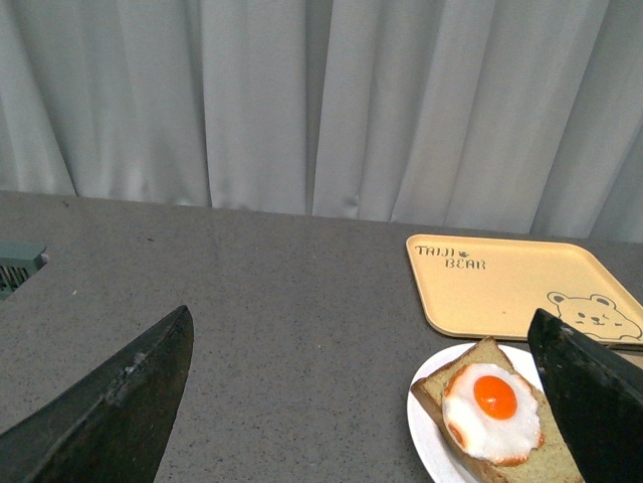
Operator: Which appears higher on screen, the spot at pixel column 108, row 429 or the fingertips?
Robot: the fingertips
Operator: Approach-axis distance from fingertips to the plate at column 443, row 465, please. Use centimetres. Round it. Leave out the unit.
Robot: 12
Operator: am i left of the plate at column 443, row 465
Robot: yes
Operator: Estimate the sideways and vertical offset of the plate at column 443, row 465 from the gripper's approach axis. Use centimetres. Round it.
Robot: right 9; down 26
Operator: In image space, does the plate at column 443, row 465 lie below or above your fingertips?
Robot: below
